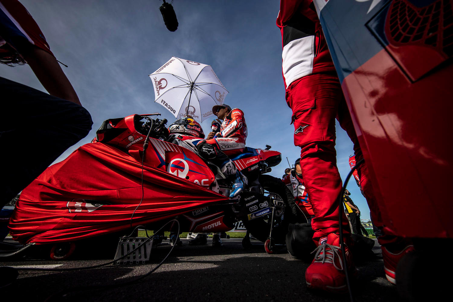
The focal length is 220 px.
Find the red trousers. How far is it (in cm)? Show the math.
Location: (320, 147)
Endpoints: (313, 74), (335, 232)
Apparent span = sqrt((335 - 313)**2 + (232 - 74)**2) = 160 px
Physical span ~ 74.3 cm
Distance = focal length * physical span / apparent span = 220 * 74.3 / 160 = 102.2 cm
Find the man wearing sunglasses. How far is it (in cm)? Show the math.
Location: (226, 144)
Endpoints: (223, 104), (230, 197)
Apparent span = sqrt((230 - 223)**2 + (197 - 104)**2) = 93 px
Physical span ~ 102.4 cm
Distance = focal length * physical span / apparent span = 220 * 102.4 / 93 = 242.2 cm
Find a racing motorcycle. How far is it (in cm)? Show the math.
Location: (146, 190)
Endpoints: (20, 197), (282, 184)
Apparent span = sqrt((282 - 20)**2 + (197 - 184)**2) = 262 px
Physical span ~ 182.3 cm
Distance = focal length * physical span / apparent span = 220 * 182.3 / 262 = 153.1 cm
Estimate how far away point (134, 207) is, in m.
1.40
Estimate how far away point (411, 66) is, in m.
0.54
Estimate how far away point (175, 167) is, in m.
1.68
